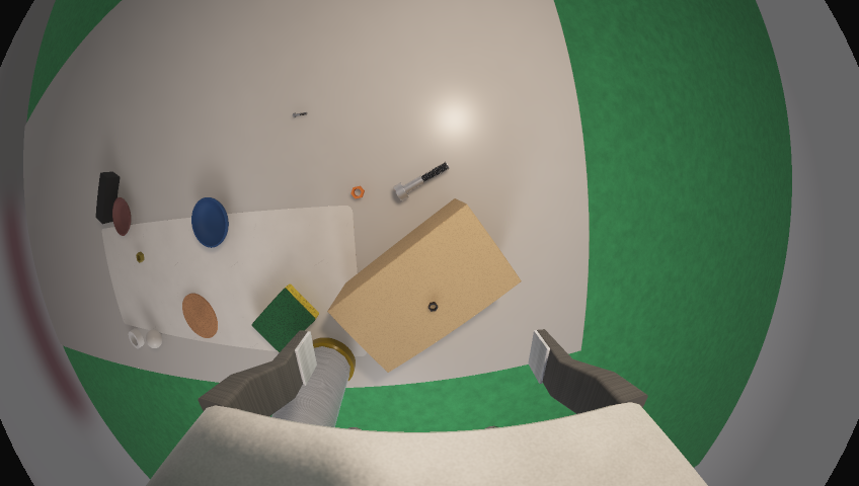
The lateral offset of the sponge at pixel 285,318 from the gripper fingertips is 212mm to the left.
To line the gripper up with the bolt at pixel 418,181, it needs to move 3mm to the left.
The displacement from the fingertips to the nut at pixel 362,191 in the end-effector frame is 80mm to the left, 67mm up and 273mm forward.
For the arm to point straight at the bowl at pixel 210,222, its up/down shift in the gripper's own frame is 32mm up.
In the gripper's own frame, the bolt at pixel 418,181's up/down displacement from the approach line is 79mm up.
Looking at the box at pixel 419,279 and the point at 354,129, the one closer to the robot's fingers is the box at pixel 419,279.
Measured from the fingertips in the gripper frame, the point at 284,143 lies 200mm to the left, 143mm up and 278mm forward.
